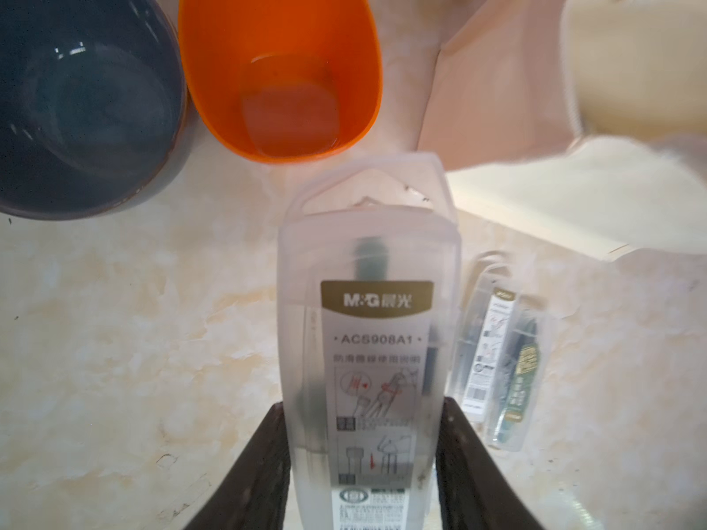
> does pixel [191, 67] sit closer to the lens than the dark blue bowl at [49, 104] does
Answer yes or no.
Yes.
